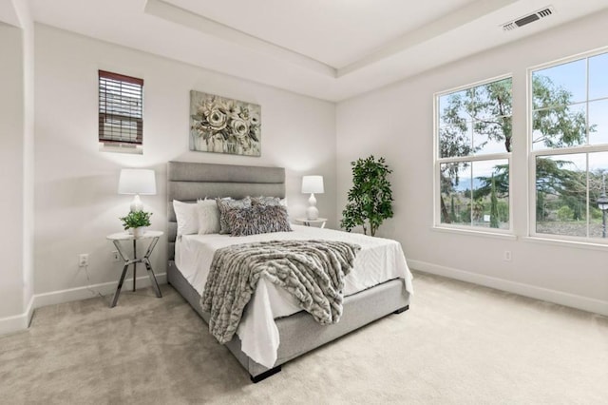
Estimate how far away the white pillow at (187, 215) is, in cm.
326.8
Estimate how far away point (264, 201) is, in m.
3.70
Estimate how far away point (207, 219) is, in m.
3.25
